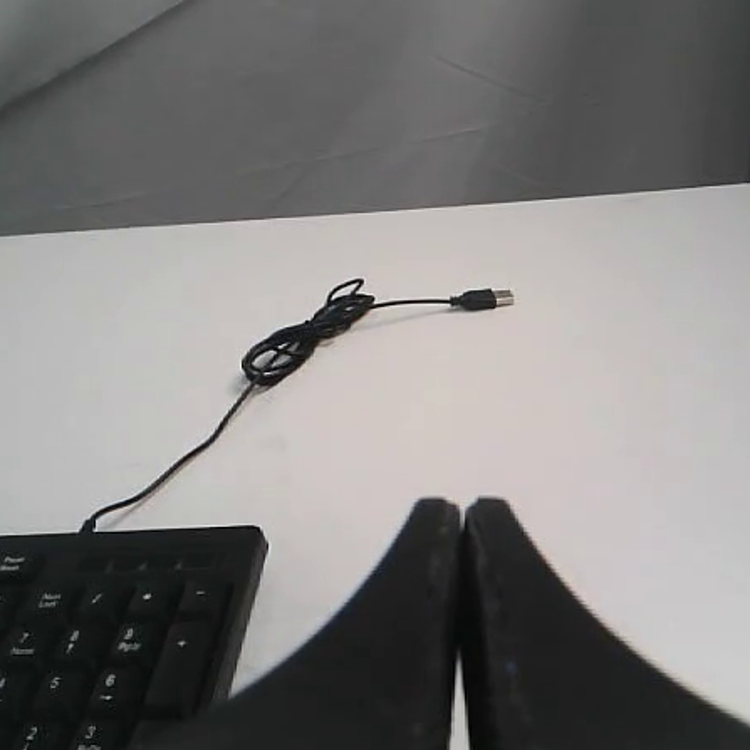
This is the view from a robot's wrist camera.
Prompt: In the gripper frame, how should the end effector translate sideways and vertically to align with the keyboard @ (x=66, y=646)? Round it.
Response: Move 14 cm left and 13 cm down.

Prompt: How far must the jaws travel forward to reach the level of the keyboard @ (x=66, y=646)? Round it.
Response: About 15 cm along the axis.

